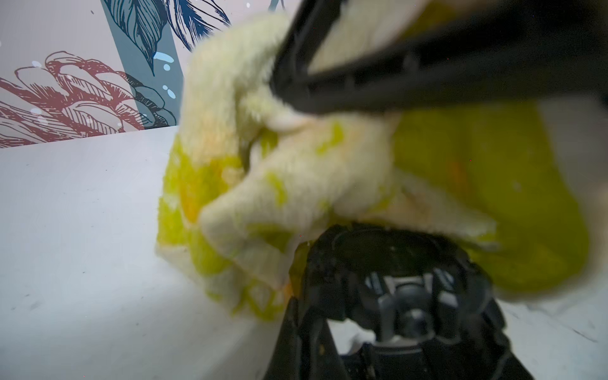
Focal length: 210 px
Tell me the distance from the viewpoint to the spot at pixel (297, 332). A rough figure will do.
7 cm
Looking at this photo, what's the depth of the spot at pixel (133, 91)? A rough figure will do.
37 cm
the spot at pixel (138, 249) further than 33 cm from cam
no
